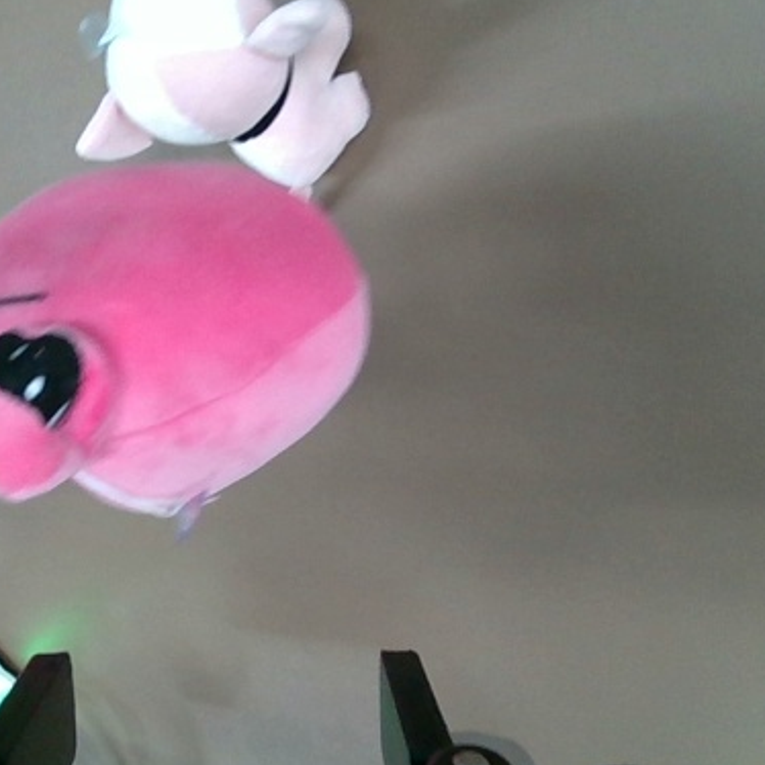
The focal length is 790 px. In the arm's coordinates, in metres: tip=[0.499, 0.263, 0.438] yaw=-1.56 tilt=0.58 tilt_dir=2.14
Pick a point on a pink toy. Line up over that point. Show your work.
Pink toy: at (160, 322)
Where the gripper would land: (578, 247)
Offset right in the picture ≈ -0.100 m
Offset up in the picture ≈ 0.029 m, ignoring height (the point only appears below the landing spot because of the viewpoint)
Picture right, in the arm's axes = (cos(yaw), sin(yaw)) = (cos(-1.56), sin(-1.56)) = (0.011, -1.000)
Picture up, in the arm's axes = (-sin(yaw), cos(yaw)) = (1.000, 0.011)
Move = offset right × picture right + offset up × picture up = -0.100 × (0.011, -1.000) + 0.029 × (1.000, 0.011) = (0.028, 0.100) m
Goal = tip + move = (0.499, 0.263) + (0.028, 0.100) = (0.527, 0.363) m
Length of the move = √(0.028² + 0.100²) = 0.104 m
Lined up before moving (within 0.02 m)? 0.104 ≥ 0.02, so no
